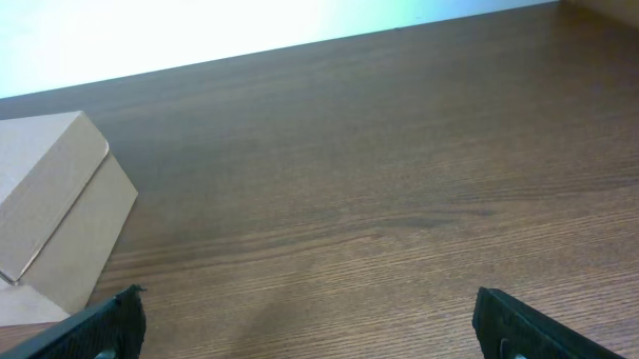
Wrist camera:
Report the depth value at pixel (445, 330).
A) 4.2in B) 8.7in
B
What depth would a depth sensor at the camera report for pixel (460, 200)?
A) 11.8in B) 7.7in
A
From the camera, how far is the lid at (36, 176)?
A) 5.6in B) 8.8in
B
Roughly how much farther back than pixel (327, 310) is pixel (577, 17)?
A) 7.1in B) 12.7in
B
What depth does the camera see pixel (149, 281) at?
A) 6.0in B) 10.6in
B
